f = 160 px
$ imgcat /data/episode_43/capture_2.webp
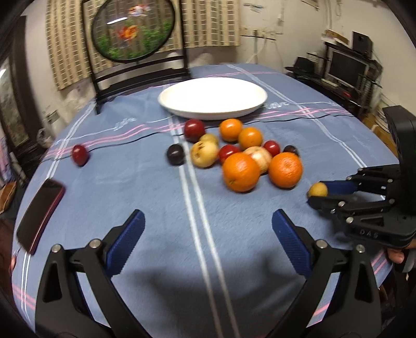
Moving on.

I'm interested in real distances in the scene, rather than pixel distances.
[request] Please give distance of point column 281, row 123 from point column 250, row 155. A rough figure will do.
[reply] about 149 millimeters
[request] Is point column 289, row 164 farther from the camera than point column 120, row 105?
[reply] no
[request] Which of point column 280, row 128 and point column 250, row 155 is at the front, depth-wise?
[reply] point column 250, row 155
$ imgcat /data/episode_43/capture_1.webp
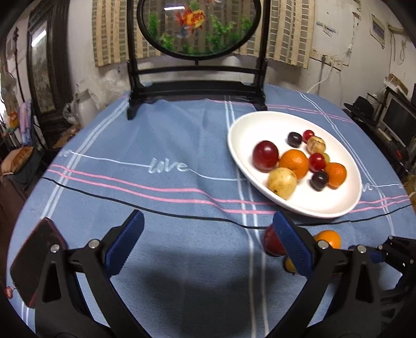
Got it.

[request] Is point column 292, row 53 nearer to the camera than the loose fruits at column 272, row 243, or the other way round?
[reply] the loose fruits at column 272, row 243
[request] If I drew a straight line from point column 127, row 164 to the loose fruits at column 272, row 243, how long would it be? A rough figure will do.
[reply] about 230 millimeters
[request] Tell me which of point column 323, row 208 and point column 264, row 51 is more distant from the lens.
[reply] point column 264, row 51
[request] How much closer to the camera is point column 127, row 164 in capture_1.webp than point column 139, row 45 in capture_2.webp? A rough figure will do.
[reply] 154 millimeters
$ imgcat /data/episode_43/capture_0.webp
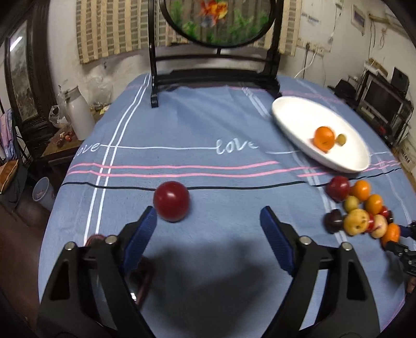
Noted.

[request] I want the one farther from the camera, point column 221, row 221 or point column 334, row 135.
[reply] point column 334, row 135
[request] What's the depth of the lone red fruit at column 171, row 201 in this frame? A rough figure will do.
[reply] about 146 millimeters
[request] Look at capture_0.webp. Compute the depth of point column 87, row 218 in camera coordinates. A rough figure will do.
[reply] about 143 millimeters
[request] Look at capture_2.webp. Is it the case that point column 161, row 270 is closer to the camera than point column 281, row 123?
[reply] yes
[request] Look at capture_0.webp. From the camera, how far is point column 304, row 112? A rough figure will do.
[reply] about 336 millimeters
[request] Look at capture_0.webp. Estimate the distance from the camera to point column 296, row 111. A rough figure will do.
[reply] about 333 millimeters
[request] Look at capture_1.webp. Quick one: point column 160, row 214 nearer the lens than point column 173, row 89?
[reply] yes
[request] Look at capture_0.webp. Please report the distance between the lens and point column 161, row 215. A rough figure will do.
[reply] about 152 millimeters
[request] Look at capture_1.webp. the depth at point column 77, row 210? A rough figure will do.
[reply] about 165 millimeters
